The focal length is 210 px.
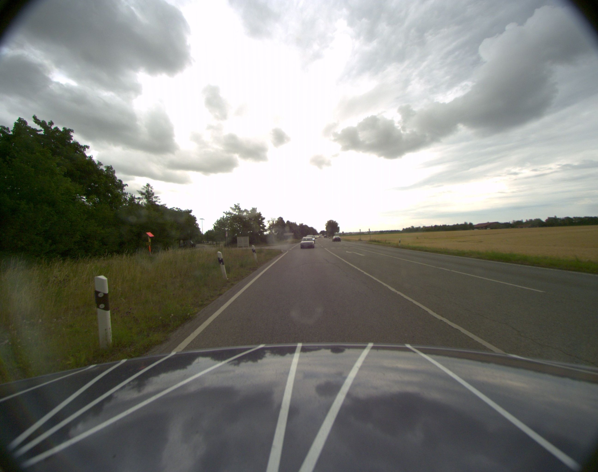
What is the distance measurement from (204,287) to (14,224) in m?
10.4

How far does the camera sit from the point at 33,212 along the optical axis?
9505mm

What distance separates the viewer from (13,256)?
9721 mm

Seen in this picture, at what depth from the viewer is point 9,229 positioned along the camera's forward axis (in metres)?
9.07

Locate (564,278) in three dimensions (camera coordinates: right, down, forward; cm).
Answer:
(920, 140, 732)

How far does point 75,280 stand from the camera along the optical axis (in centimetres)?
710

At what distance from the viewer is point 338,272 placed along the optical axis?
915 centimetres

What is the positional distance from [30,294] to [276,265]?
8.63m

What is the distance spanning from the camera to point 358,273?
28.8 ft

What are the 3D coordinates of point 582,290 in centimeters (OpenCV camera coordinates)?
(774, 144, 576)

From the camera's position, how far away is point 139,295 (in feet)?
20.3

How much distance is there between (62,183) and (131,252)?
5955mm

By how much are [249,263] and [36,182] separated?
11751mm

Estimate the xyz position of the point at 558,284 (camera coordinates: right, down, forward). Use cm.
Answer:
(790, 143, 641)

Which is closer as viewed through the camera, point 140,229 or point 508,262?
point 508,262

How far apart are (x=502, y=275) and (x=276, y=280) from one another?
839 centimetres

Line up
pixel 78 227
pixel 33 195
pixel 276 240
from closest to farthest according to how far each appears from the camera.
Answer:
1. pixel 33 195
2. pixel 78 227
3. pixel 276 240

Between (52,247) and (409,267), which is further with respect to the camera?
(52,247)

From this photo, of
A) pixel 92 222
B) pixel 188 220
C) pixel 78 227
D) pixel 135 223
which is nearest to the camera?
pixel 78 227

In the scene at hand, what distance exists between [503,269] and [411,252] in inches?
367

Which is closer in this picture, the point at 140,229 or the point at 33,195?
the point at 33,195

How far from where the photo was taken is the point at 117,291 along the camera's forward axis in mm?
6376

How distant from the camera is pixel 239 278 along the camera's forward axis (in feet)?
27.3
